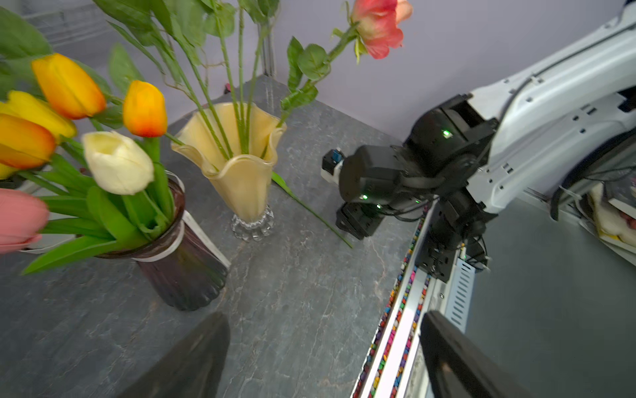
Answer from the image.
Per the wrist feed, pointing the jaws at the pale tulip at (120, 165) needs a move up.
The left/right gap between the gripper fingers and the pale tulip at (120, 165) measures 5.1 inches left.
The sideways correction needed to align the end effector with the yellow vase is 4.3 inches left.
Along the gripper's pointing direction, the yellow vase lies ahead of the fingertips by 8.5 inches.
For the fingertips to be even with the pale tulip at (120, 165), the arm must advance 2.9 inches.
